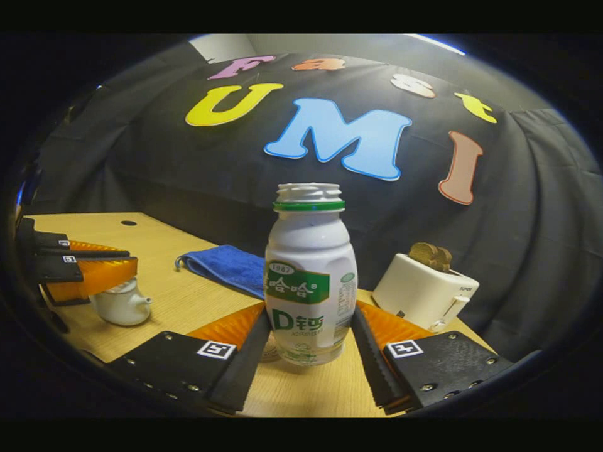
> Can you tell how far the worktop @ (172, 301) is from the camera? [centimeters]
Roughly 20.9 centimeters
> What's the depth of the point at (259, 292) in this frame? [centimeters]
Roughly 32.3 centimeters
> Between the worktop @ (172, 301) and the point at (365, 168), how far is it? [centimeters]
Roughly 52.1 centimeters
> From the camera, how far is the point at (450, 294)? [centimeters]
Roughly 24.6 centimeters
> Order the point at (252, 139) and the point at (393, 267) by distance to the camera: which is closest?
The point at (393, 267)
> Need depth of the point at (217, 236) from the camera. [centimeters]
Roughly 54.2 centimeters
